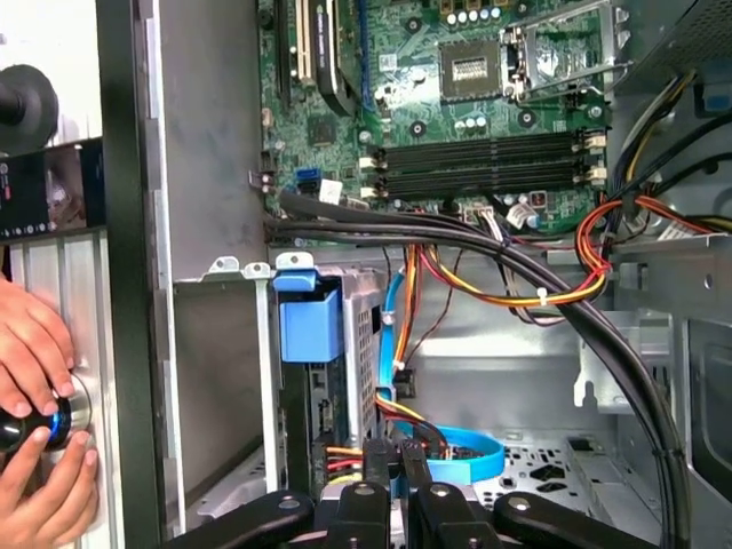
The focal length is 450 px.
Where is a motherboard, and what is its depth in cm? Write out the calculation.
Position in the image: (451, 108)
Opposite edges: (262, 117), (607, 117)
Size in pixels = 607 - 262 = 345 px
Real size ~ 24.4 cm
Depth = focal length * real size / size in pixels = 450 * 24.4 / 345 = 31.8 cm
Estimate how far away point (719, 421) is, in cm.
27.2
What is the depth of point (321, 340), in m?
0.196
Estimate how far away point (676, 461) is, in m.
0.186
